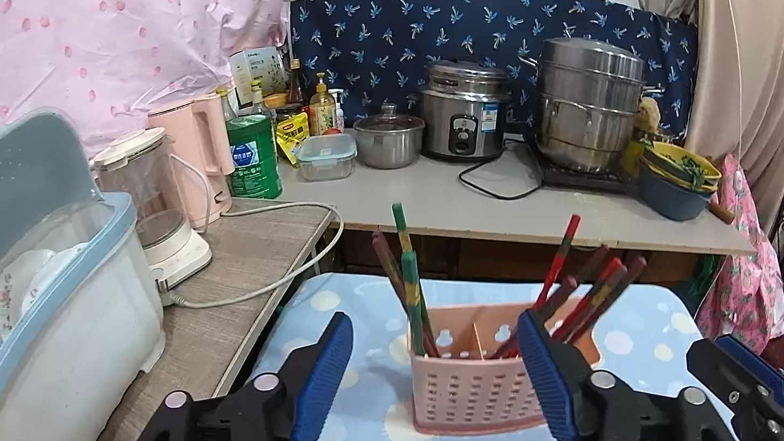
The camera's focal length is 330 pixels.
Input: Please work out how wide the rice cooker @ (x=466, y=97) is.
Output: 23 cm
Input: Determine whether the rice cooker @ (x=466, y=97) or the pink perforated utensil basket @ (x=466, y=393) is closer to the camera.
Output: The pink perforated utensil basket
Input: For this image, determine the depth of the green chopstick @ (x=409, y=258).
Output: 19 cm
